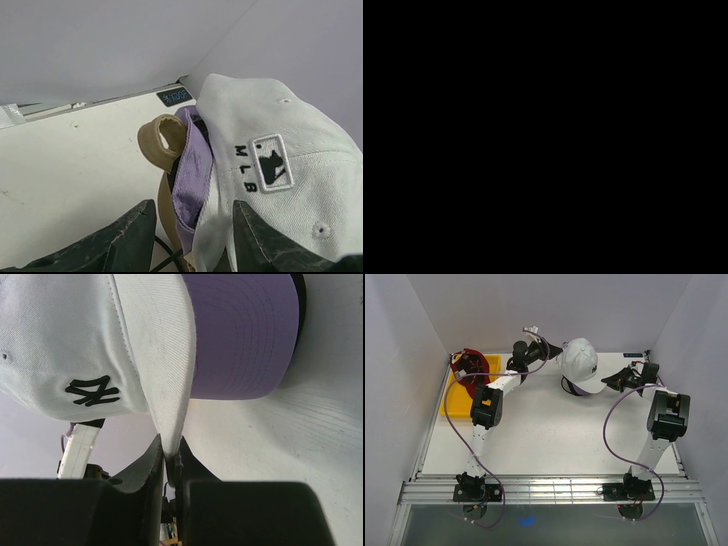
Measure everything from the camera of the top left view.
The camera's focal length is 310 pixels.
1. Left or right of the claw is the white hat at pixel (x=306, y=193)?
right
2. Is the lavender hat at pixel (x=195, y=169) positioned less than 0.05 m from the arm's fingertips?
Yep.
